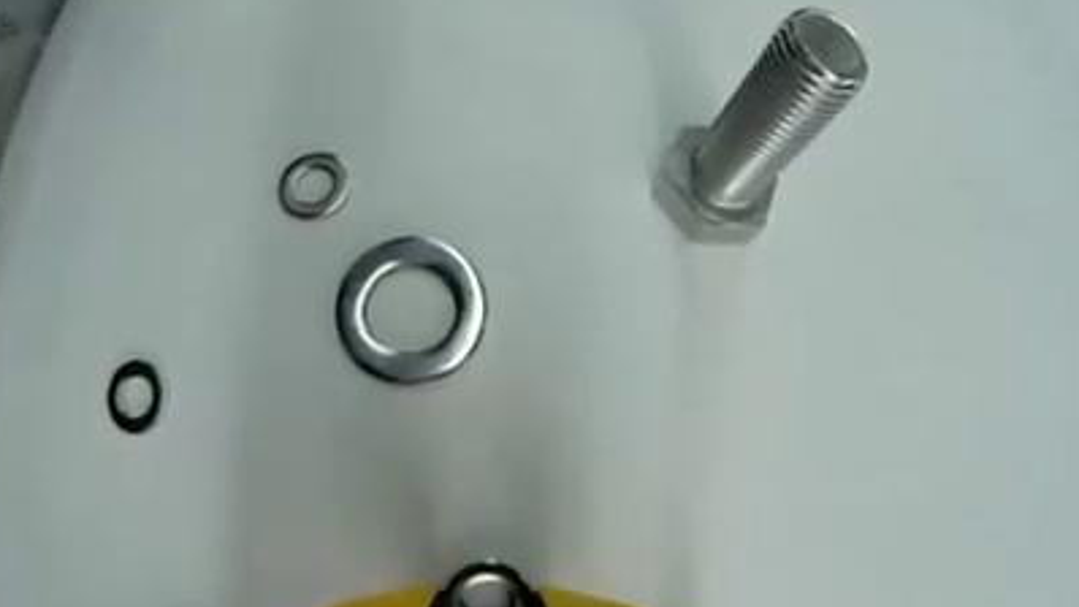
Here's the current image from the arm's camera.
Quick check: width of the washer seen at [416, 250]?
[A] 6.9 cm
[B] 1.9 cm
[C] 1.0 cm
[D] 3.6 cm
D
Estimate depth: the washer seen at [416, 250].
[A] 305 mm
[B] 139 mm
B
